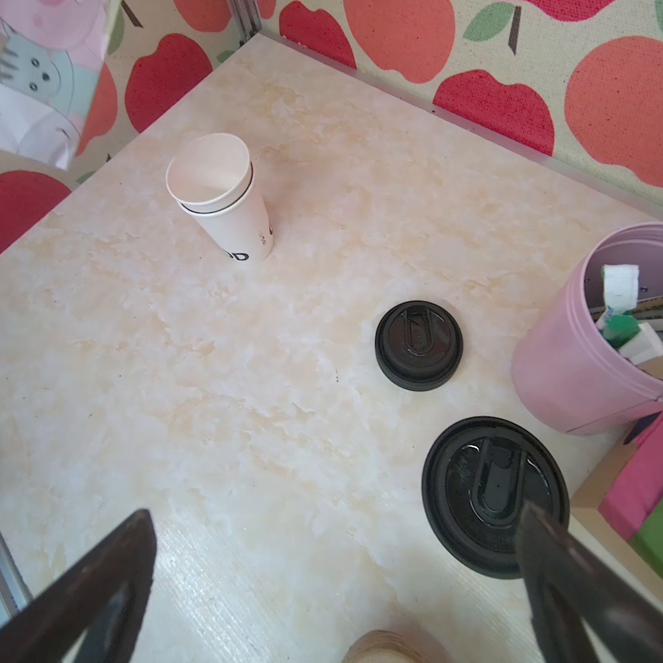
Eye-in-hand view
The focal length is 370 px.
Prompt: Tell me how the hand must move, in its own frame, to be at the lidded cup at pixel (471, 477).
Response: Right 3.4 inches / down 4.0 inches / forward 4.3 inches

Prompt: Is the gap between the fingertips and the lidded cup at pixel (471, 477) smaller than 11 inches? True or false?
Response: True

